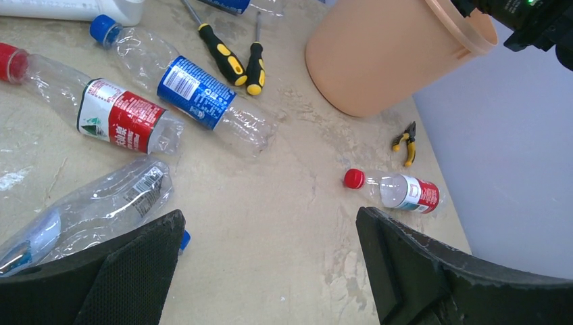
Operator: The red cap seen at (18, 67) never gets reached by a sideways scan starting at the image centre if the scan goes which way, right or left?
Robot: right
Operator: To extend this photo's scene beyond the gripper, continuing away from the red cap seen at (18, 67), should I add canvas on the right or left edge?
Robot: right
